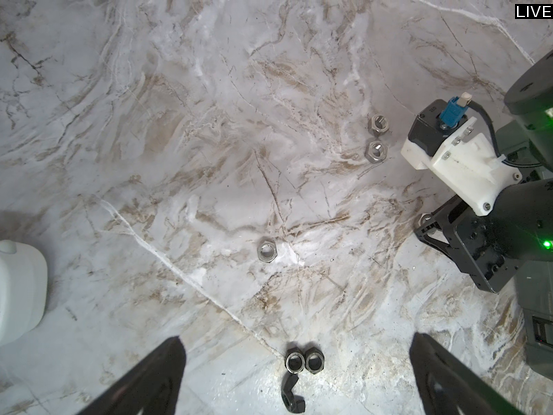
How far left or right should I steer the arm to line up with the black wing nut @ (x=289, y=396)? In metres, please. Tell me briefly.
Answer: 0.009 m left, more or less.
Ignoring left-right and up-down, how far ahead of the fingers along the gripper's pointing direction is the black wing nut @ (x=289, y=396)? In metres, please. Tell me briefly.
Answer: The black wing nut @ (x=289, y=396): 0.080 m.
